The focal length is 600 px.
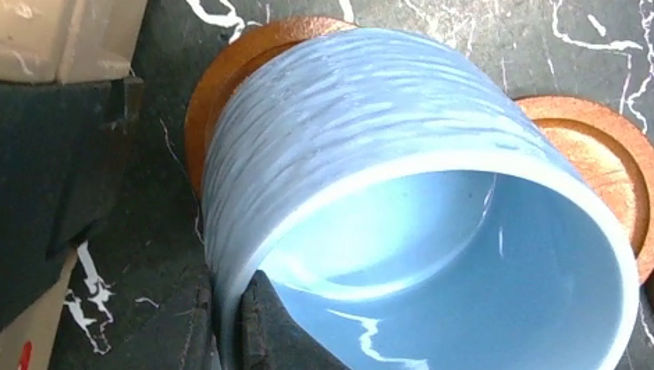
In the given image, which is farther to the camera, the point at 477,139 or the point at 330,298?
the point at 330,298

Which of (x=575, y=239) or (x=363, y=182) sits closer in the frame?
(x=363, y=182)

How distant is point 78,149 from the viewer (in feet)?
0.39

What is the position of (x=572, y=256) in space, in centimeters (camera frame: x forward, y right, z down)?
(14.9, 5.6, 1.7)

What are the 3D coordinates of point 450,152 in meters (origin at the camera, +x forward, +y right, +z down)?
(0.116, 0.022, -0.006)

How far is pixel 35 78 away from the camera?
0.302 feet

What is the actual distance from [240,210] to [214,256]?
1.4cm

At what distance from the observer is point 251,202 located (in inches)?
5.06

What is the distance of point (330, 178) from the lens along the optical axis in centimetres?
11.7

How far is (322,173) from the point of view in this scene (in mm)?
118

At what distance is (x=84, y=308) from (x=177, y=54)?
134 millimetres

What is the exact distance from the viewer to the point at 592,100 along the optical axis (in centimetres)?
28.3

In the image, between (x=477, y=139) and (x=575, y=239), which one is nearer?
(x=477, y=139)

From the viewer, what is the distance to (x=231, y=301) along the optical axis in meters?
0.12

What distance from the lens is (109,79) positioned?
0.13 meters

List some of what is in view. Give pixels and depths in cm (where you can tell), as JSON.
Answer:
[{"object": "light blue cup", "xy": [416, 237], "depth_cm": 18.8}, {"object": "dark brown wooden coaster", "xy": [256, 56]}]

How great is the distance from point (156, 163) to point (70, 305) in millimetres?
86
